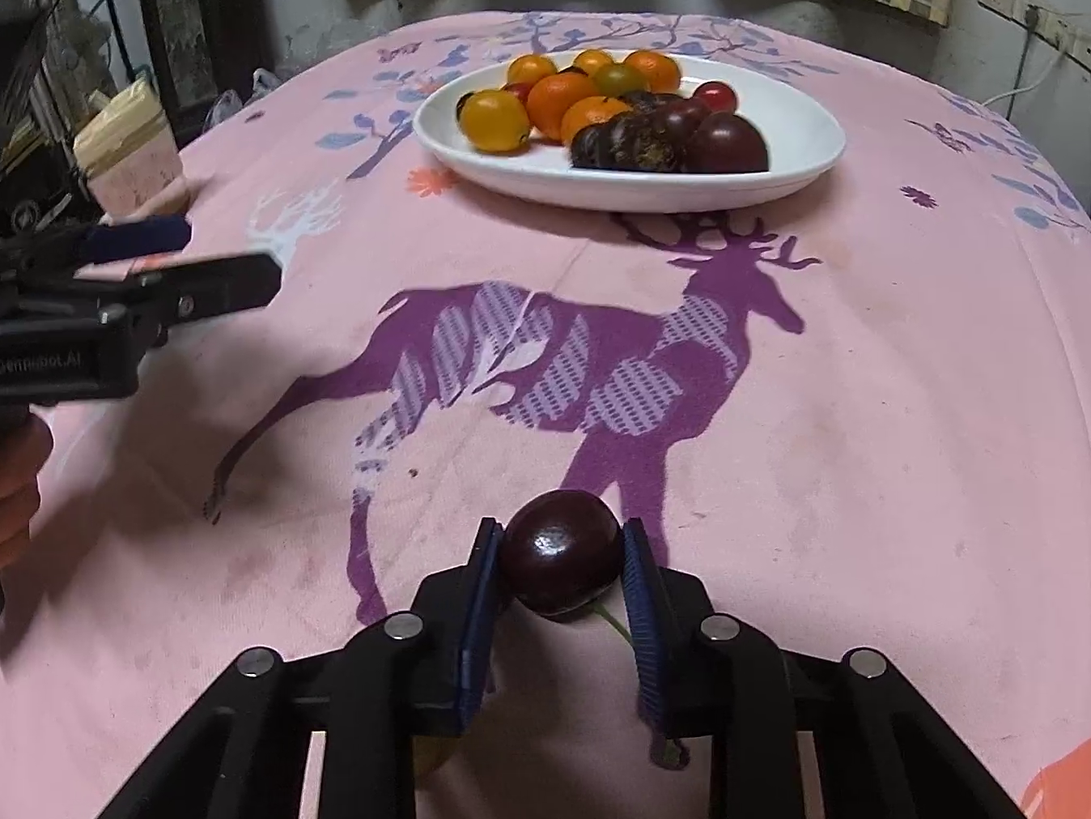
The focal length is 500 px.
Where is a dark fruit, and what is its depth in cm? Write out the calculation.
Pixel: (562, 552)
Edge pixels: (512, 591), (609, 511)
Size in pixels = sqrt((609 - 512)**2 + (591 - 511)**2) = 126 px
Physical size ~ 2.9 cm
Depth = focal length * physical size / size in pixels = 500 * 2.9 / 126 = 11.5 cm
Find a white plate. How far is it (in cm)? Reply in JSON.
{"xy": [804, 138], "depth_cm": 24.3}
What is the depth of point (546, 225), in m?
0.22
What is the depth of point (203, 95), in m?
1.08
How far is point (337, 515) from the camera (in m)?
0.14
